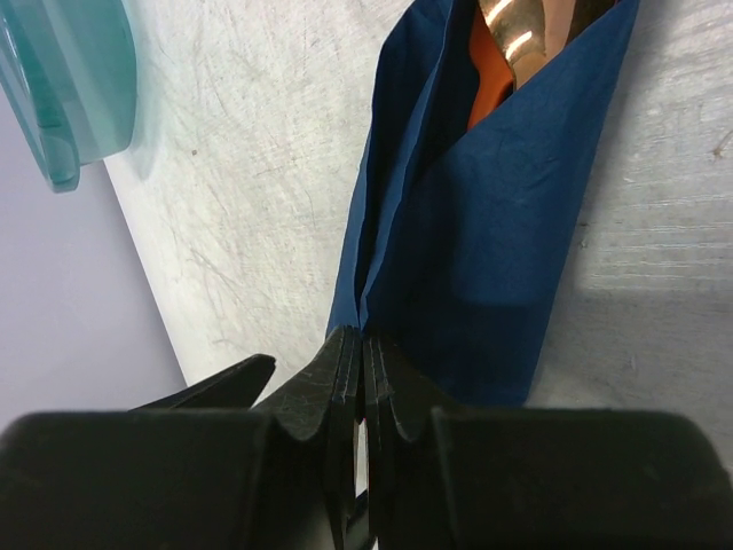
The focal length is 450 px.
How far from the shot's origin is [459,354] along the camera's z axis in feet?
0.500

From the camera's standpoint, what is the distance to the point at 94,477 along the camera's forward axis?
0.099 ft

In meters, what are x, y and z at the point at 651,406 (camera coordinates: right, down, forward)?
(0.078, 0.036, 0.121)

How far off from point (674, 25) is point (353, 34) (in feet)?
0.347

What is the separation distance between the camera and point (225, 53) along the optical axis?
247mm

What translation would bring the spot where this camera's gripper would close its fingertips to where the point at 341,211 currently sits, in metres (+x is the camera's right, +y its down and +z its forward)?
(-0.007, -0.047, 0.059)

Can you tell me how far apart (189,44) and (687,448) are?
322 mm

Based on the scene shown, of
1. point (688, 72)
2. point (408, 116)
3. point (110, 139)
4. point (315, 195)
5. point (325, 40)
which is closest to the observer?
point (688, 72)

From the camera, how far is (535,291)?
127mm

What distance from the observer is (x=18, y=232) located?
60.7 cm

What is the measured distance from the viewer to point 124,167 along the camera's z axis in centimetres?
54.9

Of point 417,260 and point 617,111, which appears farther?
point 417,260

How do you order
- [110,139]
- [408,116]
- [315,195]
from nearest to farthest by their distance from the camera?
[408,116], [315,195], [110,139]

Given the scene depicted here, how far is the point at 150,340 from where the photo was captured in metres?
0.715

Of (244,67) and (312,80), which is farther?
(244,67)

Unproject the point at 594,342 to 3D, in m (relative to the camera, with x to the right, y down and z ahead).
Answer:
(0.066, 0.020, 0.128)

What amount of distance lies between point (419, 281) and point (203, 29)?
213 millimetres

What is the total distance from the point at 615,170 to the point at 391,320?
0.077 m

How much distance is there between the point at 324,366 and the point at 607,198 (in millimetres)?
81

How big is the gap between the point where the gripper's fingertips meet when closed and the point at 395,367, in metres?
0.049

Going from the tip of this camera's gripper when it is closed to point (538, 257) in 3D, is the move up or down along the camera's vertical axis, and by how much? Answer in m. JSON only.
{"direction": "up", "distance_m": 0.023}

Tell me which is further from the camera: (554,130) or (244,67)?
(244,67)

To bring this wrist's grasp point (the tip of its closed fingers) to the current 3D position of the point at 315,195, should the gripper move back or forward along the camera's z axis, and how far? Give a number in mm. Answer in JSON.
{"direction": "forward", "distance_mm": 72}

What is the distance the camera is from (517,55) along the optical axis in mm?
111

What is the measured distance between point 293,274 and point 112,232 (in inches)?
20.91

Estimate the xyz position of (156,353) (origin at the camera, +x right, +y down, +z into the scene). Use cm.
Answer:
(-33.5, 12.9, 72.2)

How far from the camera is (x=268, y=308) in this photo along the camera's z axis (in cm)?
32.3
